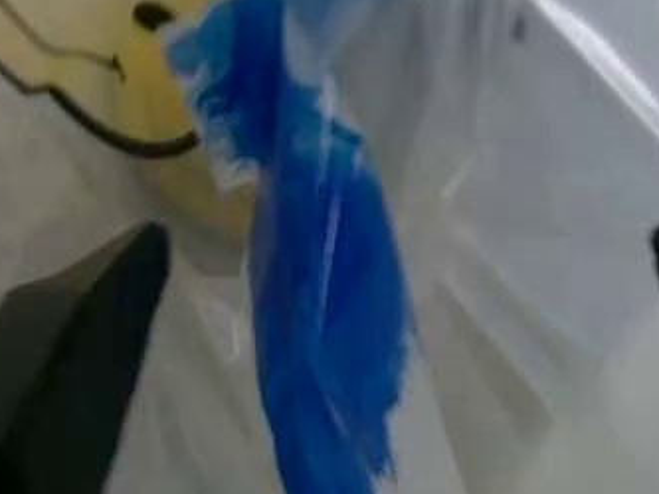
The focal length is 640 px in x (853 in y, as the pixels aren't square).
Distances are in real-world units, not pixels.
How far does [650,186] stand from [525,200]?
0.044 meters

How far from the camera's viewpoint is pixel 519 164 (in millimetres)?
239

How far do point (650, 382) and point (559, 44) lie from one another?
10.1cm

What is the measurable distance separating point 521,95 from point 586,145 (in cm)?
2.7

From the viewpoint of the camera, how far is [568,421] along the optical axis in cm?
25.3

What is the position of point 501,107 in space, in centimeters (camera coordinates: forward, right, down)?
(23.6, 6.4, -3.9)

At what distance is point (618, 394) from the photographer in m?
0.243

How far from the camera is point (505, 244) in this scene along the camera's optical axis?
0.818 feet

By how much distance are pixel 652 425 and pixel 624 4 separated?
118 millimetres

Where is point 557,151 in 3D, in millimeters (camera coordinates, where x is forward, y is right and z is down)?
(234, 84, -27)

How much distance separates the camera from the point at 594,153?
0.754 ft

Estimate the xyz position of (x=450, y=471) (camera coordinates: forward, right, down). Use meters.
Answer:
(0.275, 0.052, 0.072)

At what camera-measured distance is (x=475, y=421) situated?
267 mm

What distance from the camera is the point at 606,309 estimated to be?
24.0cm

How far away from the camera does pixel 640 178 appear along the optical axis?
227 mm

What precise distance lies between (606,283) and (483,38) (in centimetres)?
8.3

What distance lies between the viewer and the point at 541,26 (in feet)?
0.743
